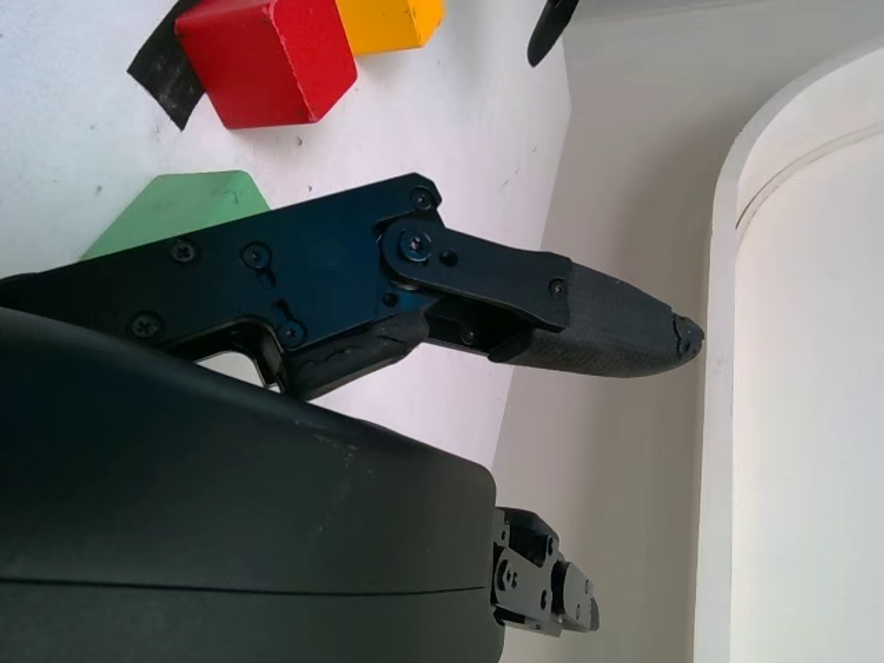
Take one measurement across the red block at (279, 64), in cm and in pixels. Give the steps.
True size: about 6.8 cm
Endpoints: (192, 64), (354, 64)
Size in the image = 354 - 192 = 162 px
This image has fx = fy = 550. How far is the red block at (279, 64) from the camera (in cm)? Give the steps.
Depth = focal length * true size / size in the image = 550 * 6.8 / 162 = 23.1 cm
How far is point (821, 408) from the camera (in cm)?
94.0
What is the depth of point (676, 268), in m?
1.138
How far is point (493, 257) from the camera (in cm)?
9.4
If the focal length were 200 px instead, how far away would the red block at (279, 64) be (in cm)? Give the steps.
Depth = focal length * true size / size in the image = 200 * 6.8 / 162 = 8.4 cm
